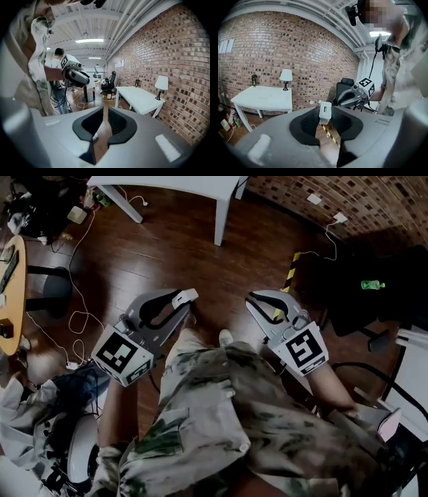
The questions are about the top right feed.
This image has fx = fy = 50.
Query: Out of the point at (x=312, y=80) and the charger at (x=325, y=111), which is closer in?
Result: The charger at (x=325, y=111)
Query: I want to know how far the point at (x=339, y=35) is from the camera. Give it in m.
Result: 1.190 metres
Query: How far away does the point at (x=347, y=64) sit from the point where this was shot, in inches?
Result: 66.7 inches
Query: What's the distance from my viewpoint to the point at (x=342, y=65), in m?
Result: 1.555 metres
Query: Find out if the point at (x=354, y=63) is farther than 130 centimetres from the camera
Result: Yes
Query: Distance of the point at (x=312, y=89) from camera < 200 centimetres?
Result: Yes
